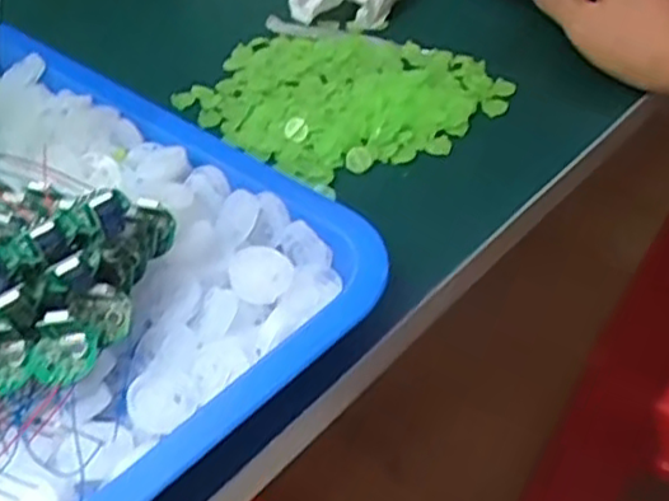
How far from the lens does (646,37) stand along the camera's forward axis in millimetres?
415

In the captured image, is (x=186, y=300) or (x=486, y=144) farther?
(x=486, y=144)

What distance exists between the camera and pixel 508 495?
1165mm

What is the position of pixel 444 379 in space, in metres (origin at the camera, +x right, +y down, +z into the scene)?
(0.156, 0.183, 1.143)

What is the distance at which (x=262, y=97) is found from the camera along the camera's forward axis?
47.7 cm

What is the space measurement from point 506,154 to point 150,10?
33.3cm

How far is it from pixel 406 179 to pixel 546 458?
0.40 m

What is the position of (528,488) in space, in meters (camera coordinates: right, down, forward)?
(0.179, 0.220, 0.746)

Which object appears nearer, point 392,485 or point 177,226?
point 177,226

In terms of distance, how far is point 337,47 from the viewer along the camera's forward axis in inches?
19.89

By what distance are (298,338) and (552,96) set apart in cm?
28.2

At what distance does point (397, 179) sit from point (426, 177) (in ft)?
0.05

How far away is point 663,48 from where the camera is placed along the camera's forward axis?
409 mm

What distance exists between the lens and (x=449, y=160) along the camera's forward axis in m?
0.43

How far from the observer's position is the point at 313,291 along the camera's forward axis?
0.34 m

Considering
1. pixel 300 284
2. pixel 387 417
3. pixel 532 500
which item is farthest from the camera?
pixel 387 417

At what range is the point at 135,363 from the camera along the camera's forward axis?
13.01 inches

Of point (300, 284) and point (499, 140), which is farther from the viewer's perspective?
point (499, 140)

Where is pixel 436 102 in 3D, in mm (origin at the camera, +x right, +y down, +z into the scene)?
(57, -83, 451)

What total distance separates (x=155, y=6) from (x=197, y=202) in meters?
0.32

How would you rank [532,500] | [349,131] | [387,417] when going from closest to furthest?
[349,131], [532,500], [387,417]

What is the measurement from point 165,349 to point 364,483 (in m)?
0.91

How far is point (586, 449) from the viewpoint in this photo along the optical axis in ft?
2.24
